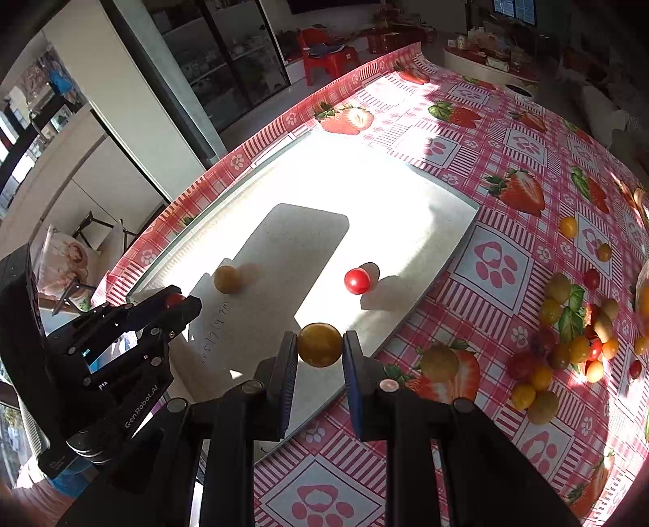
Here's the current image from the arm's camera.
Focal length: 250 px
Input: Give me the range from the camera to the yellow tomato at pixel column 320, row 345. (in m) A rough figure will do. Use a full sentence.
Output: The photo places the yellow tomato at pixel column 320, row 345 at a depth of 0.11 m.
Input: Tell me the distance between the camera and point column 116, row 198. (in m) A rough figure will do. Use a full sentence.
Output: The distance between the camera and point column 116, row 198 comes out to 0.96 m.
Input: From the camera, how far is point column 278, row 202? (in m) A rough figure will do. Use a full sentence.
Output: Point column 278, row 202 has a depth from the camera of 0.25 m.
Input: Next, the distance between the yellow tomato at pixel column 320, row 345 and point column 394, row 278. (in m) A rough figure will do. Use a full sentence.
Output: The yellow tomato at pixel column 320, row 345 and point column 394, row 278 sit about 0.10 m from each other.
